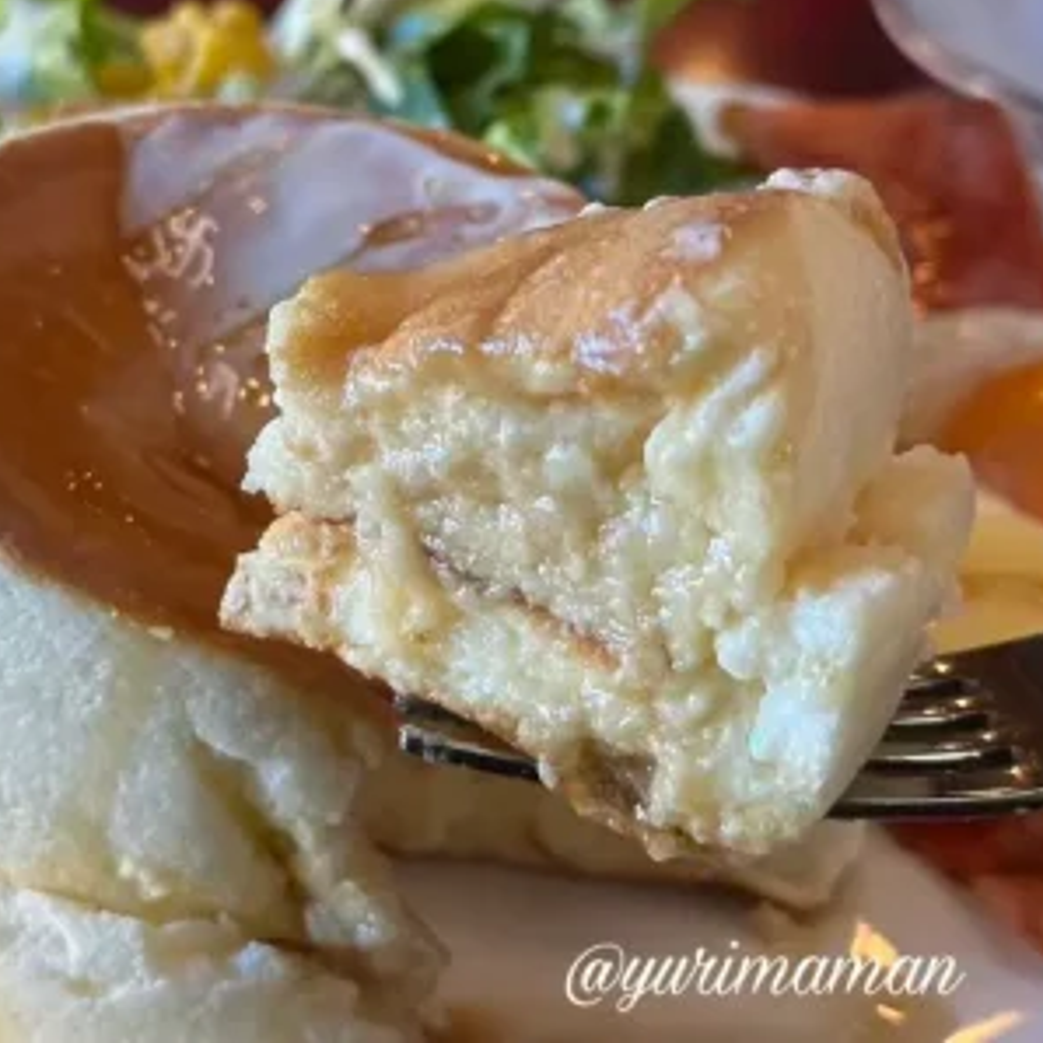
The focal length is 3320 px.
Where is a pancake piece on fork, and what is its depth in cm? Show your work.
Pixel: (621, 502)
Opposite edges: (264, 432), (957, 558)
Apparent span = sqrt((957 - 264)^2 + (558 - 432)^2) = 704 px
Actual span ≈ 5.6 cm
Depth = focal length * actual span / apparent span = 3320 * 5.6 / 704 = 26.4 cm
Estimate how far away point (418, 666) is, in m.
0.27
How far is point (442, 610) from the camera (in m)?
0.27
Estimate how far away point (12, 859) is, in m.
0.29
